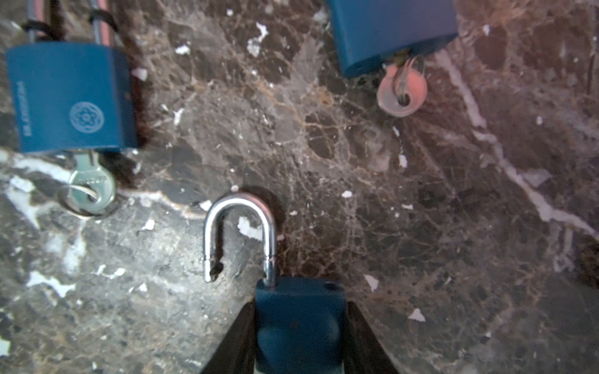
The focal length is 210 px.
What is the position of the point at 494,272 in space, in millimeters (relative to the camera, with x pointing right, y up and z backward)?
(96, -36, -102)

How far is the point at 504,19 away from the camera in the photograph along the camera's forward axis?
93mm

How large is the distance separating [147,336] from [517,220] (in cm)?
18.1

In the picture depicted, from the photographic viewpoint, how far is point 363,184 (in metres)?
0.095

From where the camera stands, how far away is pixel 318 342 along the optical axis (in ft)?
0.270

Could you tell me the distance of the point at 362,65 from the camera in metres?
0.082

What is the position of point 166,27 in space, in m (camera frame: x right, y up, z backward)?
(-0.054, 0.064, -0.086)

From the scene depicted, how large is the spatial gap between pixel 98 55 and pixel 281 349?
0.399ft

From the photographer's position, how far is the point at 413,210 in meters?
0.098

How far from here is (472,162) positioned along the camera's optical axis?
9.7 centimetres

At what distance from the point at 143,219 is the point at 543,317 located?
197 millimetres

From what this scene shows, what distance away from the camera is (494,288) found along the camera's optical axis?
102 millimetres

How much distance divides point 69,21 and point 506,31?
7.26 inches

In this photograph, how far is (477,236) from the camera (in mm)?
100

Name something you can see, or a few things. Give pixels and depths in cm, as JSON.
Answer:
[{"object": "blue padlock", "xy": [299, 323], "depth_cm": 8.2}, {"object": "small silvery key", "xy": [92, 187], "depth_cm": 8.2}]
